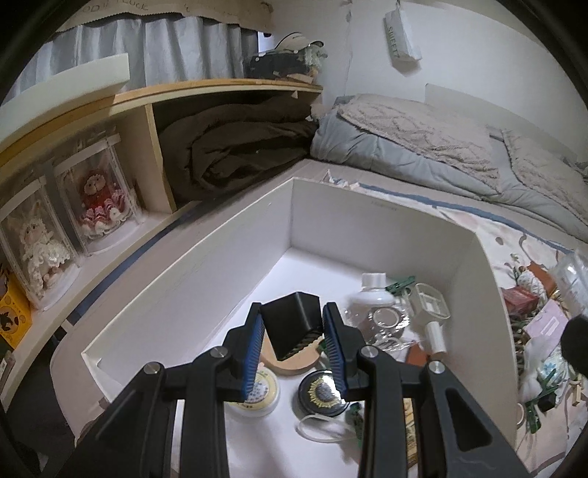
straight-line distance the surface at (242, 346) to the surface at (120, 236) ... 45 centimeters.
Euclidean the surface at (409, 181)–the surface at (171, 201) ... 71 centimeters.
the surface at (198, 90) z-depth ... 38 centimeters.
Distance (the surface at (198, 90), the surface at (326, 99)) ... 89 centimeters.
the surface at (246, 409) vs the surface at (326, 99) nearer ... The surface at (246, 409).
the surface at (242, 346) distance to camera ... 8 centimeters.
